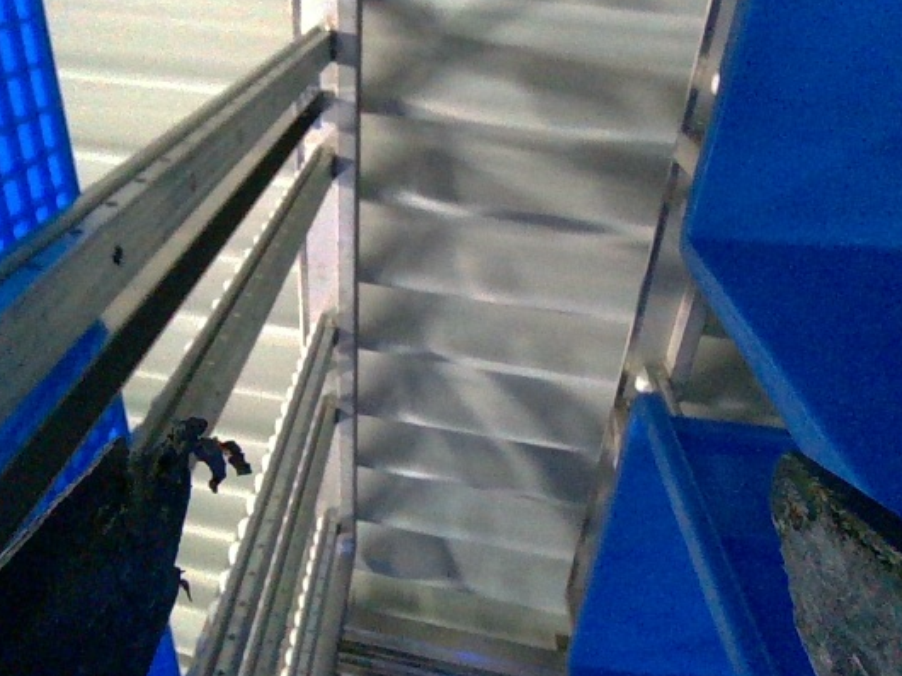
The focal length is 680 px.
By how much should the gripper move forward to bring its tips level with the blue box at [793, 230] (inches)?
12.2

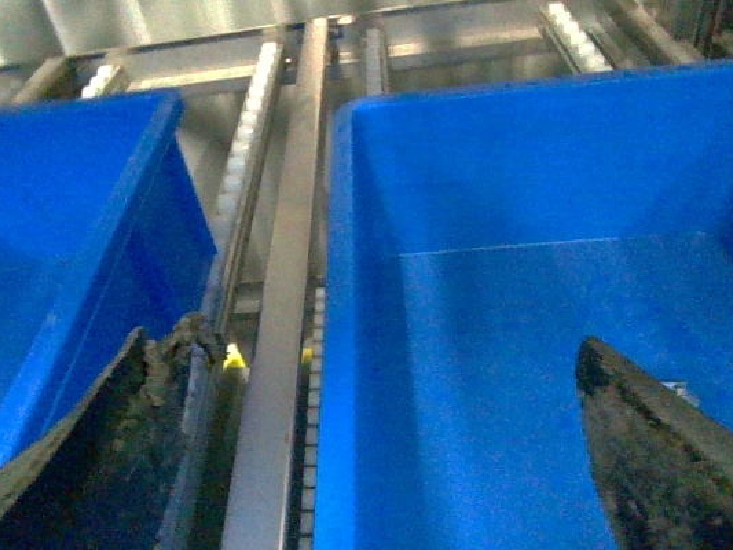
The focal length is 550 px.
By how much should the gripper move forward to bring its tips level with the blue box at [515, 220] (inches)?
14.7

